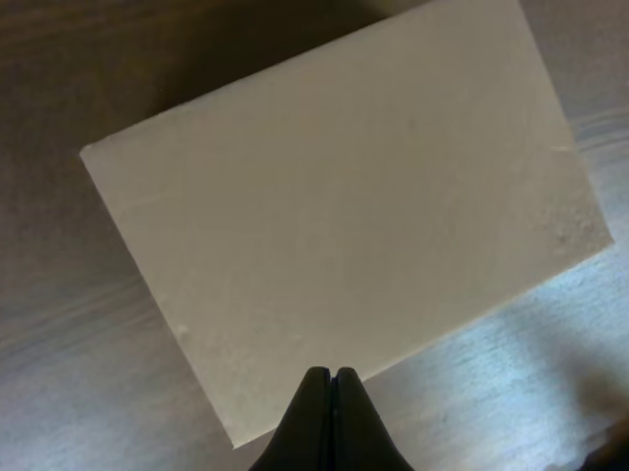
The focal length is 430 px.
### the spot at pixel (x=138, y=348) further from lens than the spot at pixel (x=518, y=225)
Answer in JSON.
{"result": true}

### Depth of the spot at pixel (x=64, y=424) minus depth of the spot at pixel (x=419, y=223)? In meters, please. Answer in JSON.
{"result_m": 0.113}

### From this vantage point, how far off is the spot at pixel (x=526, y=288)? In meters, please. Answer in JSON.
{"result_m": 0.187}

